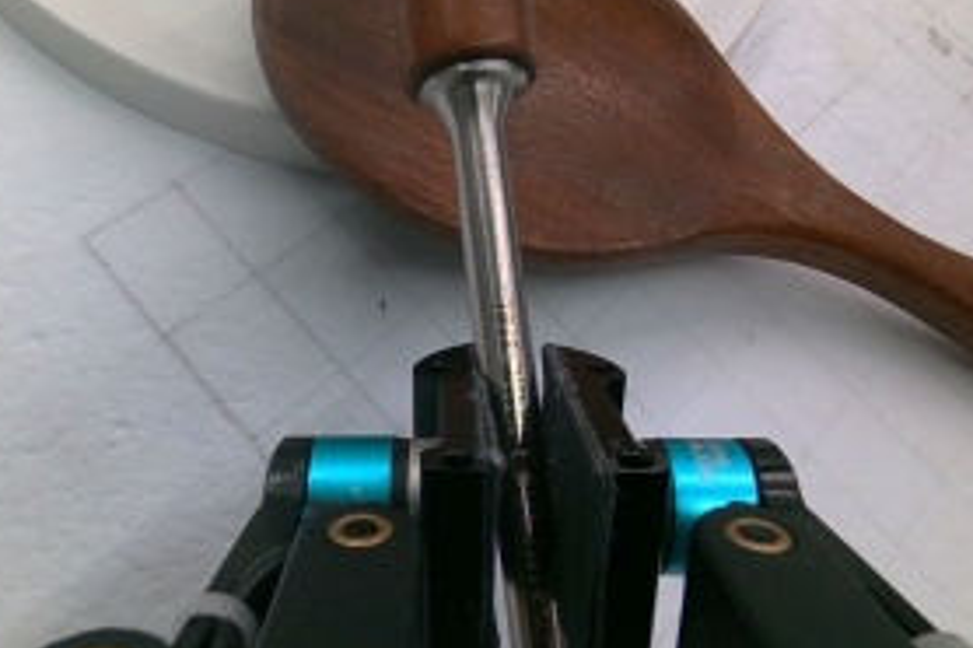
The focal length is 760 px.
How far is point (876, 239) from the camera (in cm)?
14.7
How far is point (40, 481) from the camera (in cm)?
12.0
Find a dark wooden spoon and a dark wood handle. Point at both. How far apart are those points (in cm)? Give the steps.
Dark wooden spoon: at (663, 173), depth ≈ 14.0 cm
Dark wood handle: at (467, 15), depth ≈ 8.5 cm
Difference in the image plane ≈ 3.8 cm
Depth difference = 14.0 - 8.5 = 5.5 cm
Straight-line distance = √(difference in the image plane² + depth difference²) = √(3.8² + 5.5²) = 6.7 cm
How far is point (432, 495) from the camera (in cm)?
7.5
